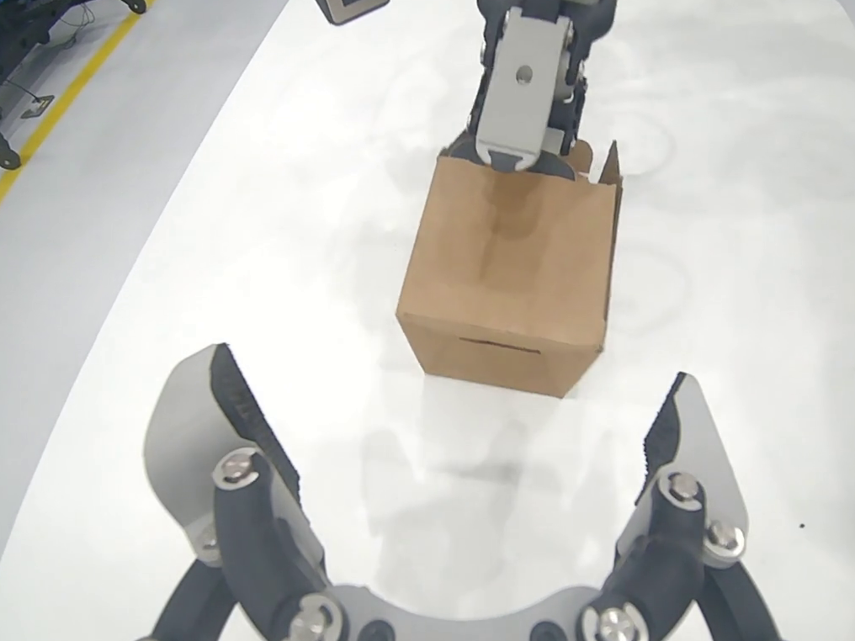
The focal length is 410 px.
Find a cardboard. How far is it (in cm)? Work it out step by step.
Location: (509, 275)
Endpoints: (412, 251), (611, 272)
Apparent span = sqrt((611 - 412)**2 + (272 - 251)**2) = 200 px
True span ~ 8.4 cm
Distance = focal length * true span / apparent span = 410 * 8.4 / 200 = 17.2 cm
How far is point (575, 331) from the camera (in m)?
0.160
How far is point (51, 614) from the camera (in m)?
0.179
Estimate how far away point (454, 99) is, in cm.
32.9
